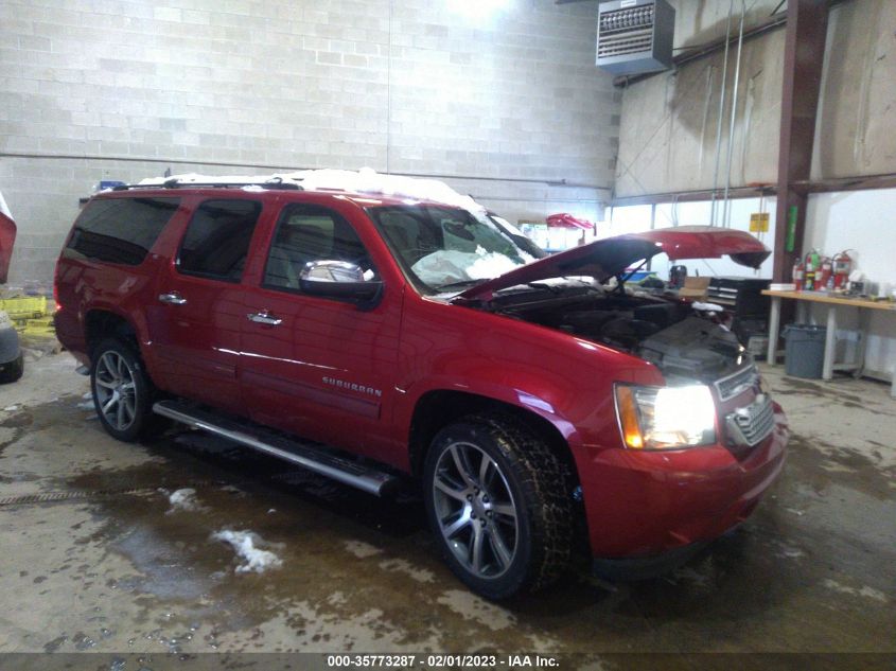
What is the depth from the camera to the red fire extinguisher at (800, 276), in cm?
739.1
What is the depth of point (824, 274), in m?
7.20
